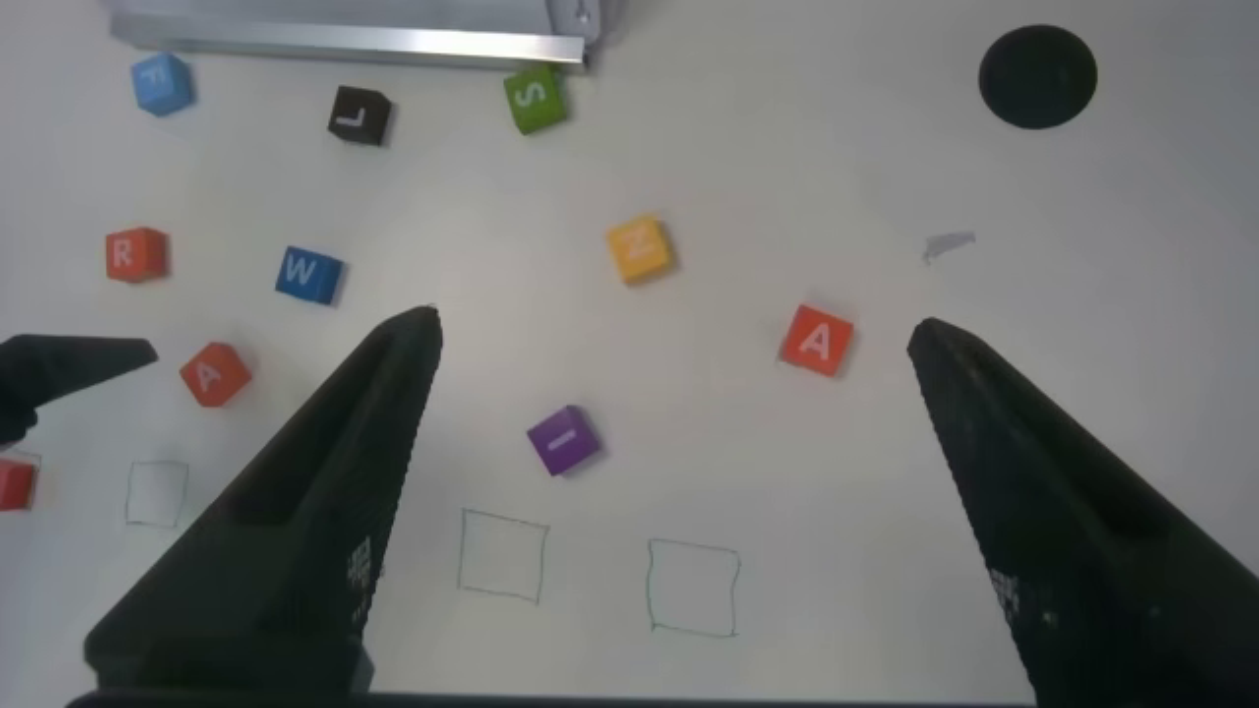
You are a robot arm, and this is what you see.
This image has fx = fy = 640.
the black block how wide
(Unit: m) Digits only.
0.034

